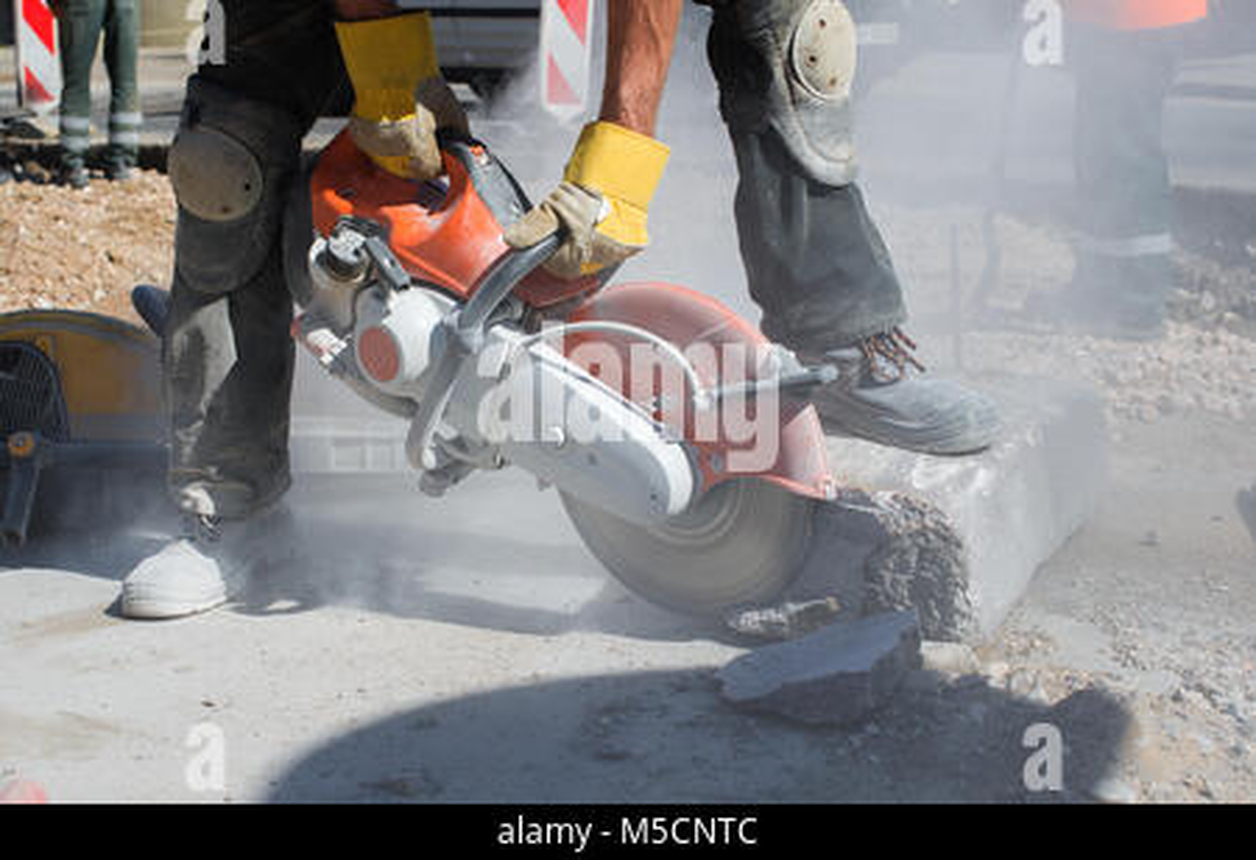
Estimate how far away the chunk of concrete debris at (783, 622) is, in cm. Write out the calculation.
Edges: (729, 632), (842, 608)
Real size ≈ 19.3 cm
Apparent size = √((842 - 729)² + (632 - 608)²) = 116 px
Focal length ≈ 1610 px
Distance = focal length × real size / apparent size = 1610 × 19.3 / 116 = 267.9 cm
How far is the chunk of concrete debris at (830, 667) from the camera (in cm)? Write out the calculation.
Edges: (722, 697), (920, 637)
Real size ≈ 31.6 cm
Apparent size = √((920 - 722)² + (697 - 637)²) = 207 px
Distance = focal length × real size / apparent size = 1610 × 31.6 / 207 = 245.8 cm
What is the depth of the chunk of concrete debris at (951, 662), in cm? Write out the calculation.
Edges: (922, 659), (980, 662)
Real size ≈ 9.4 cm
Apparent size = √((980 - 922)² + (662 - 659)²) = 58 px
Distance = focal length × real size / apparent size = 1610 × 9.4 / 58 = 260.9 cm
